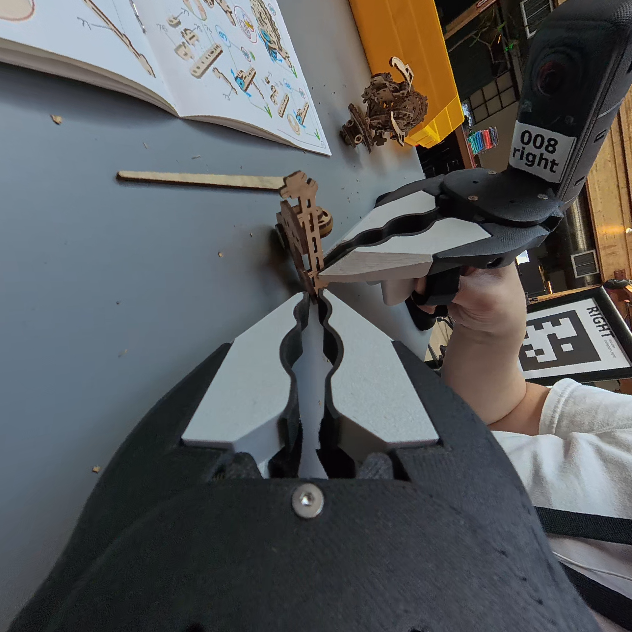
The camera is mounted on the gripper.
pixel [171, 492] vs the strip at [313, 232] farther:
The strip at [313, 232].
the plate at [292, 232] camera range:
142 millimeters.
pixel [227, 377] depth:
82 millimeters.
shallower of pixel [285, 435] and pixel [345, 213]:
Pixel [285, 435].
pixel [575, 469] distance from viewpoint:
228 millimeters.
